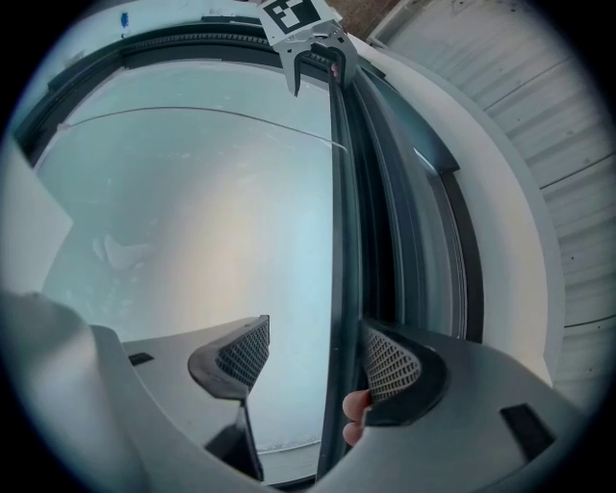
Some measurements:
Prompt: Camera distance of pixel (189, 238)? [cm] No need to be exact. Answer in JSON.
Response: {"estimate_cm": 12}

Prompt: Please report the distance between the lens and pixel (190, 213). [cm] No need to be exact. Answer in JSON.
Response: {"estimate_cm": 12}

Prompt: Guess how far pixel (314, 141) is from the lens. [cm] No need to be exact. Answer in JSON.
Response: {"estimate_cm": 22}

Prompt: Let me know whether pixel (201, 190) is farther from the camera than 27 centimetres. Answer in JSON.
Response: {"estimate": false}

